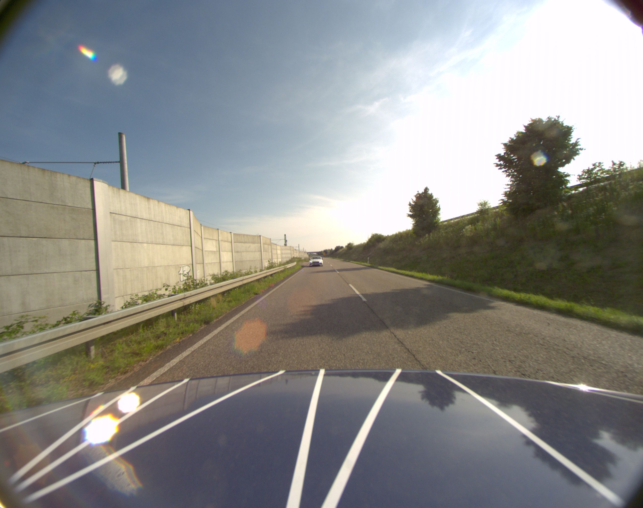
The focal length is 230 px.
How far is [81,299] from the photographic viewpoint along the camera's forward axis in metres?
7.07

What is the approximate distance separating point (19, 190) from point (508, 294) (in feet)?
53.2

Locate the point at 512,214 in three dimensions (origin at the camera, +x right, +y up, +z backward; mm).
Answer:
(12348, 2731, -14659)

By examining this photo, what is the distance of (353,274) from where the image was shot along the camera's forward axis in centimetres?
1790

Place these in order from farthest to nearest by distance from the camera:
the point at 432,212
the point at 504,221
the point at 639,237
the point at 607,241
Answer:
the point at 432,212 > the point at 504,221 > the point at 607,241 > the point at 639,237

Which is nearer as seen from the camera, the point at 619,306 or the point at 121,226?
the point at 619,306

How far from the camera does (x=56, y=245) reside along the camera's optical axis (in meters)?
6.65

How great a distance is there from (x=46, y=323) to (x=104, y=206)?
387 cm

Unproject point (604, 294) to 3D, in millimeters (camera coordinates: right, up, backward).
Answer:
(8248, -1098, -6617)

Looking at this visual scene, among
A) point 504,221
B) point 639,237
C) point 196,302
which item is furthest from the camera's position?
point 504,221

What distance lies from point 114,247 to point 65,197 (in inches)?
77.2

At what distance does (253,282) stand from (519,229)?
51.4 ft

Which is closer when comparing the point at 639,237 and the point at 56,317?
the point at 56,317

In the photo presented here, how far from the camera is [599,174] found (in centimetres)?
1297

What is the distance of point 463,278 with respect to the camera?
12.6 meters

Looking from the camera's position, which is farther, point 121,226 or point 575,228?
point 575,228

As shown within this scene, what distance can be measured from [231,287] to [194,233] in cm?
758

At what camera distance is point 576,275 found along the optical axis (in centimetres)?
780

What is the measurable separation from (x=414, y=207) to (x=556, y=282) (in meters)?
23.3

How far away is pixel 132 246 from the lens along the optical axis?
8.88 metres

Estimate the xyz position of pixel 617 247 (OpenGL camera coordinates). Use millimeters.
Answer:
(10182, 303, -7798)

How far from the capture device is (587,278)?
7.44 m

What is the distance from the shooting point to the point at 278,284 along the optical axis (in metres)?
13.3
